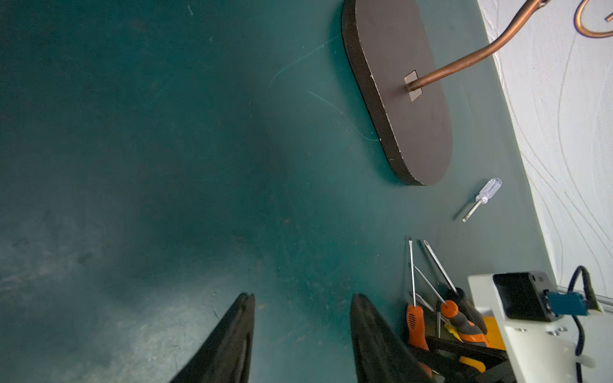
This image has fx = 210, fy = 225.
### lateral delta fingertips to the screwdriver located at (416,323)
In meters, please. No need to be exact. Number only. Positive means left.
-0.12

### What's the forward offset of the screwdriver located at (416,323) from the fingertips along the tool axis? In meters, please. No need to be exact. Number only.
0.09

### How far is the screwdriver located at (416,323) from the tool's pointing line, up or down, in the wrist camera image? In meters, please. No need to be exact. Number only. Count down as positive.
0.15

